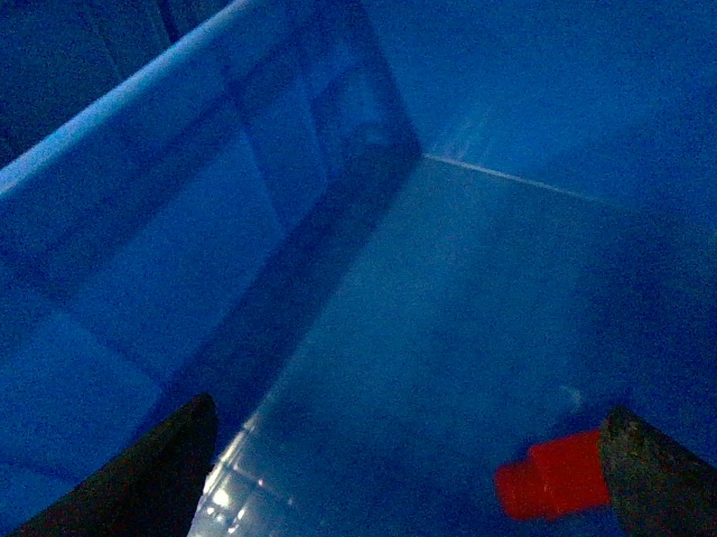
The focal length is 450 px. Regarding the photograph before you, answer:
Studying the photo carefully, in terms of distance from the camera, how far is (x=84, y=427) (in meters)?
0.23

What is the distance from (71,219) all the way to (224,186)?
0.315ft

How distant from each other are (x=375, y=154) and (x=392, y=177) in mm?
29

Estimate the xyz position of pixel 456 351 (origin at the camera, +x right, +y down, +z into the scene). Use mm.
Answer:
(58, 48, 287)

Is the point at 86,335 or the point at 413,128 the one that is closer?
the point at 86,335

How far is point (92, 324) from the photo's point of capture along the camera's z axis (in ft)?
0.71

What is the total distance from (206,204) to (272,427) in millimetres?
141

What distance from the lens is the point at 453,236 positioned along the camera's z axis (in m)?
0.33

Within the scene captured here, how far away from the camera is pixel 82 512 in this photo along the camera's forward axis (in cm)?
6.6

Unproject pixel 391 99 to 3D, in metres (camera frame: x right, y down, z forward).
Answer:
(0.022, -0.153, 0.382)

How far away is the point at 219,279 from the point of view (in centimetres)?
30.2

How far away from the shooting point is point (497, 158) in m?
0.36

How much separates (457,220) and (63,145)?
0.808 ft

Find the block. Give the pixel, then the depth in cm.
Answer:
[553,472], 21.3 cm

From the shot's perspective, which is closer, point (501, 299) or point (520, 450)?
point (520, 450)

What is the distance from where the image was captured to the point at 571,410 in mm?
257

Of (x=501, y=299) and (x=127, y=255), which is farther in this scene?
(x=501, y=299)

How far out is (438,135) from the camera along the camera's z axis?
37.2cm
